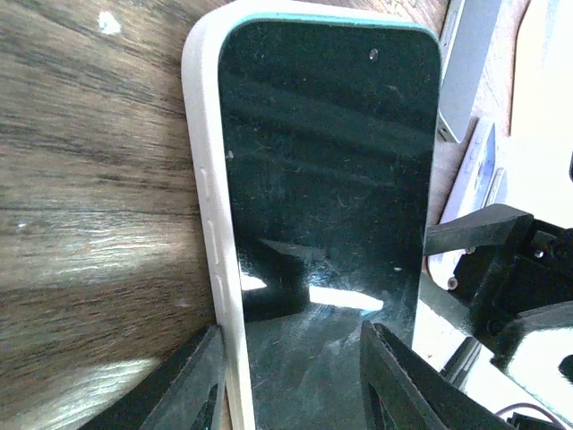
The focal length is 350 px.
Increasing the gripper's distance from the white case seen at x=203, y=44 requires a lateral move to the right.
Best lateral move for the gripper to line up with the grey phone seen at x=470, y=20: right.
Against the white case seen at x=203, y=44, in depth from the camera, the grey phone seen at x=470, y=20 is farther.
